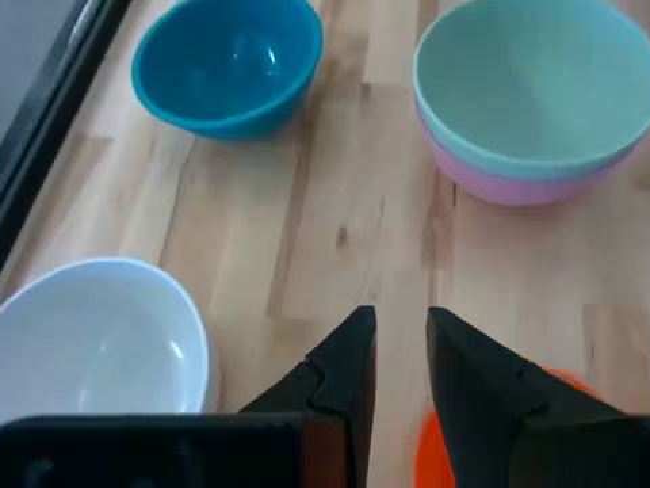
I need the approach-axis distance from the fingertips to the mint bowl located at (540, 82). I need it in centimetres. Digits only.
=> 25.2
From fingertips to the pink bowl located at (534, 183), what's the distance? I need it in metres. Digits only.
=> 0.181
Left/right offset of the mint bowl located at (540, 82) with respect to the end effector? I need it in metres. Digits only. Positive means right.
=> 0.123
